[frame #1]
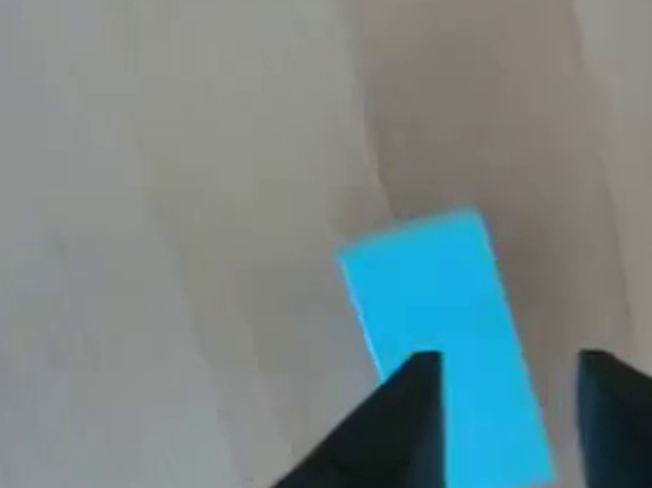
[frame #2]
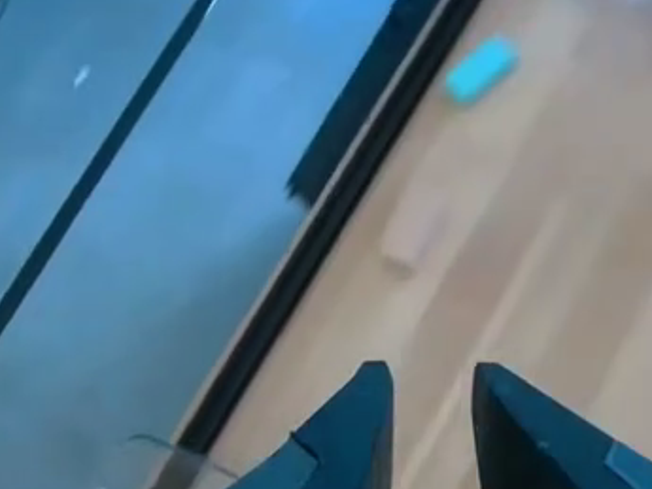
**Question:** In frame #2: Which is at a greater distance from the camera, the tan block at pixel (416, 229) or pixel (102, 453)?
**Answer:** Pixel (102, 453), I'd say.

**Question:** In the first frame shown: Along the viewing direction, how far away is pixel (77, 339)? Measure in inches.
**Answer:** Pixel (77, 339) sits about 6 inches away.

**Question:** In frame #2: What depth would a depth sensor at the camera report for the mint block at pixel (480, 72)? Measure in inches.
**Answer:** Depth: 20 inches.

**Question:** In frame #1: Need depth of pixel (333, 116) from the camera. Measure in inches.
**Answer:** 6 inches or so.

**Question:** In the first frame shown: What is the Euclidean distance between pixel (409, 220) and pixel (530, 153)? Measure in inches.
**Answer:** 1 inch or so.

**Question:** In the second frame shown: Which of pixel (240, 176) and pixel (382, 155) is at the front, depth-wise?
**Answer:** Pixel (382, 155), by the look of it.

